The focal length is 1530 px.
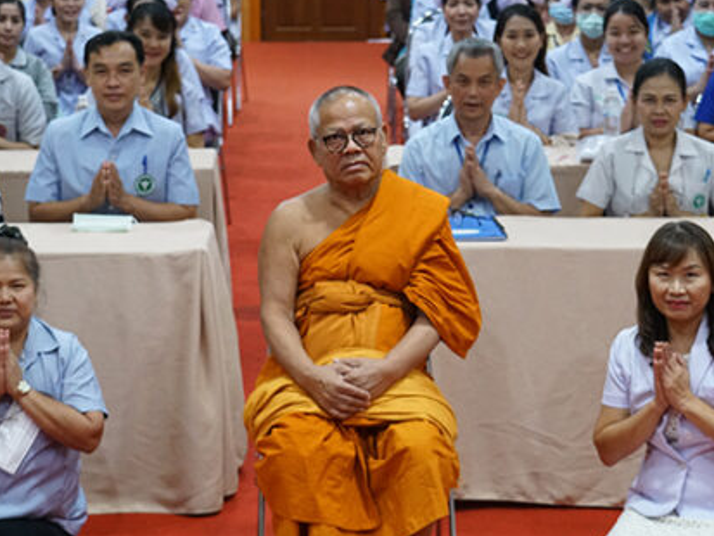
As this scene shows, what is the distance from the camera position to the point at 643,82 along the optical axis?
177 inches

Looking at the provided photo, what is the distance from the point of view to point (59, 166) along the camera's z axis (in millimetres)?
4505

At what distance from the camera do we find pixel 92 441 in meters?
3.44

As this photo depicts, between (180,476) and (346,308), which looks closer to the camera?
(346,308)

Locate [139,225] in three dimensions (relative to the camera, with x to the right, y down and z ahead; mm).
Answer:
(-583, -113, 4081)

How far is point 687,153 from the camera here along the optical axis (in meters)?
4.45

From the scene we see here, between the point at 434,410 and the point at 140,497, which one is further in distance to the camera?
the point at 140,497

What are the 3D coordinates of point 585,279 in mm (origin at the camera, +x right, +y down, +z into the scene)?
(560, 27, 3790)

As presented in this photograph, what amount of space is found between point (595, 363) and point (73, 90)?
3.97 meters

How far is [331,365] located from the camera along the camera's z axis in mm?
3143

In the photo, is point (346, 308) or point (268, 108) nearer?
point (346, 308)

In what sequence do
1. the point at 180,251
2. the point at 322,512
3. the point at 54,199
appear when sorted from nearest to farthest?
the point at 322,512
the point at 180,251
the point at 54,199

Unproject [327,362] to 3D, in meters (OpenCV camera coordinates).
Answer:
(-0.06, 0.20, 3.23)

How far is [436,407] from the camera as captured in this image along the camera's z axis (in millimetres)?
3184

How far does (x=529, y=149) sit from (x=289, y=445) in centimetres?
171

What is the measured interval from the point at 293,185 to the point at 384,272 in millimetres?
4632

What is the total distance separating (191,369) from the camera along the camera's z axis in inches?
150

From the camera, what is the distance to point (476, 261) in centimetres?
376

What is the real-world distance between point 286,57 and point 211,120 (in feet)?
21.6

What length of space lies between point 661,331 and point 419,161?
4.38 ft

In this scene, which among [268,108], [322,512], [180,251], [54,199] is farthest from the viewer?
[268,108]

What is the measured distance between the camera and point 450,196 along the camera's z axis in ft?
14.6

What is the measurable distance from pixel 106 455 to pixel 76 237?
56 centimetres
